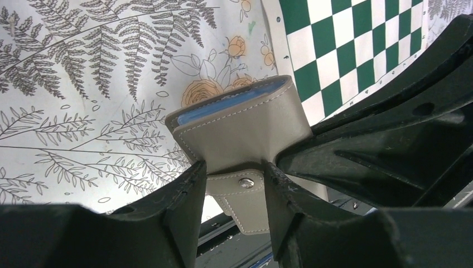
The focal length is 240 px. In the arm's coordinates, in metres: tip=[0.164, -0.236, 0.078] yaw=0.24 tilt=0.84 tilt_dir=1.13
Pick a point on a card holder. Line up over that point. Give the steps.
Card holder: pixel (240, 134)
Spot straight below the gripper: (234, 166)
Offset right in the picture ≈ -0.001 m
Offset up in the picture ≈ 0.023 m
Picture right, in the arm's axes = (cos(yaw), sin(yaw)) = (cos(0.24), sin(0.24)) = (0.971, 0.238)
Picture up, in the arm's axes = (-sin(yaw), cos(yaw)) = (-0.238, 0.971)
Move = offset right × picture right + offset up × picture up = -0.001 × (0.971, 0.238) + 0.023 × (-0.238, 0.971) = (-0.006, 0.022) m
Goal = tip + move = (0.164, -0.236) + (-0.006, 0.022) = (0.158, -0.214) m
Distance to move = √((-0.006)² + 0.022²) = 0.023 m
Lined up before moving (within 0.02 m)? 0.023 ≥ 0.02, so no
